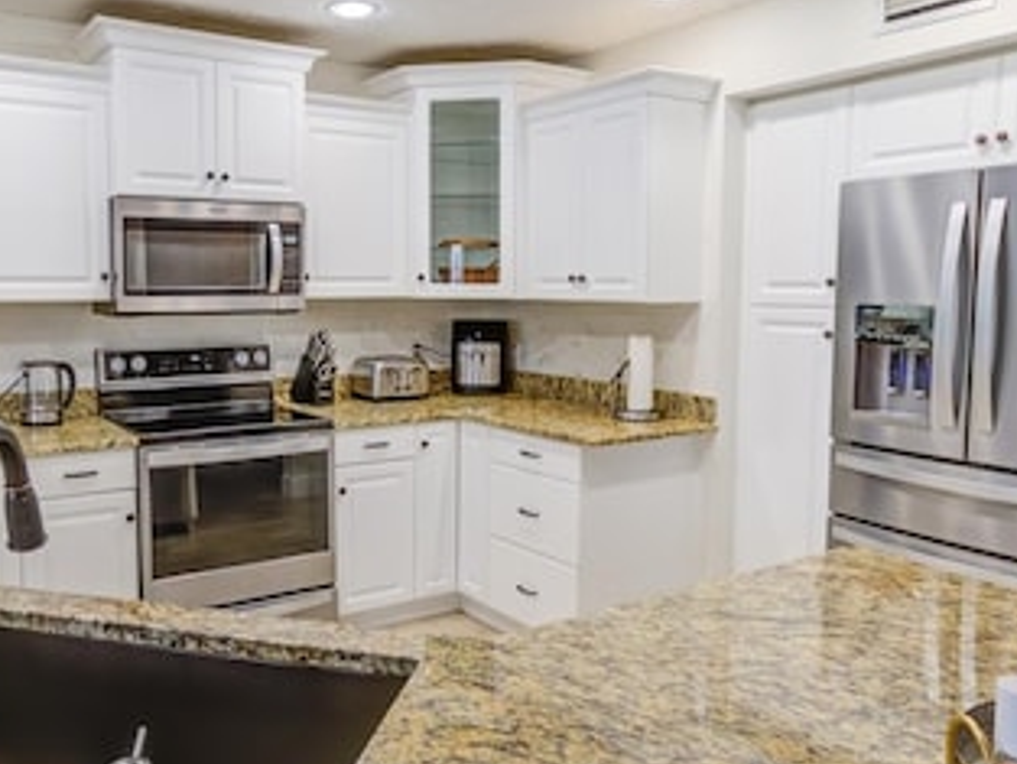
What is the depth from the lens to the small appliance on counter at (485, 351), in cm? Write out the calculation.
Edges: (481, 318), (481, 394)
Real size across the line of sight ≈ 36.1 cm
Apparent size = 394 - 318 = 76 px
Focal length ≈ 870 px
Distance = focal length × real size / apparent size = 870 × 36.1 / 76 = 413.2 cm
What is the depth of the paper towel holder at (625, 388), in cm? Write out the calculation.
Edges: (628, 360), (628, 421)
Real size across the line of sight ≈ 25.3 cm
Apparent size = 421 - 360 = 61 px
Distance = focal length × real size / apparent size = 870 × 25.3 / 61 = 360.8 cm
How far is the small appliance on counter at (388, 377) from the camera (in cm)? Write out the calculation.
Edges: (347, 380), (430, 375)
Real size across the line of sight ≈ 36.9 cm
Apparent size = √((430 - 347)² + (380 - 375)²) = 83 px
Distance = focal length × real size / apparent size = 870 × 36.9 / 83 = 386.8 cm
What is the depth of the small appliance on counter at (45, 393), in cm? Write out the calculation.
Edges: (48, 359), (48, 426)
Real size across the line of sight ≈ 24.6 cm
Apparent size = 426 - 359 = 67 px
Distance = focal length × real size / apparent size = 870 × 24.6 / 67 = 319.4 cm
